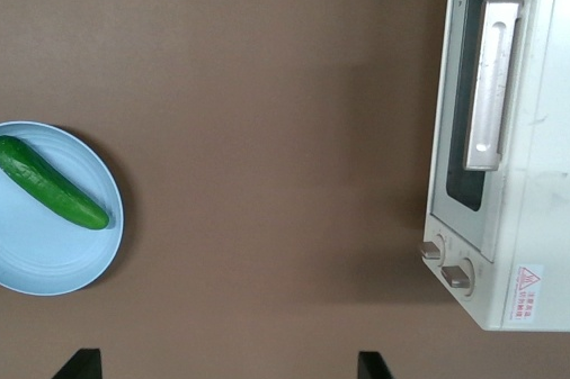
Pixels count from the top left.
Q1. In this picture, the silver handle seen at [499, 14] is left of the gripper or right?
1: left
2: right
A1. 2

Q2. How far in the gripper's pointing direction does the silver handle seen at [499, 14] lie beyond the fingertips?
1: 7.8 in
2: 3.7 in
A2. 1

Q3. In its own camera frame, must the tool tip rise or drop to point straight at the silver handle seen at [499, 14]?
1: up
2: down
A3. 1

